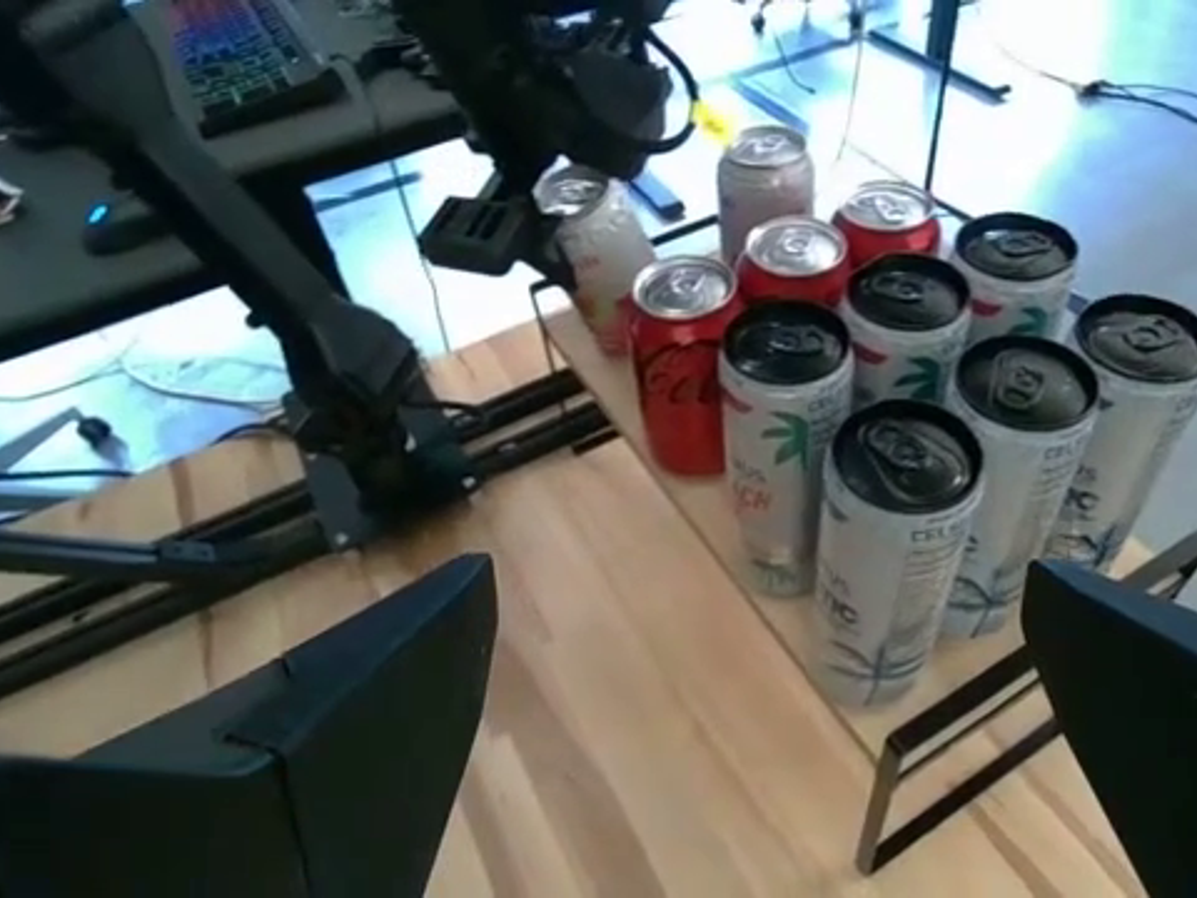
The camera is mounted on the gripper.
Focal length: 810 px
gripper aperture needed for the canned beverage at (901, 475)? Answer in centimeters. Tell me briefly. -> That'd be about 5.2 cm.
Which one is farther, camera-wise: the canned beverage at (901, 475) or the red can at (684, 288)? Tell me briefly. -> The more distant is the red can.
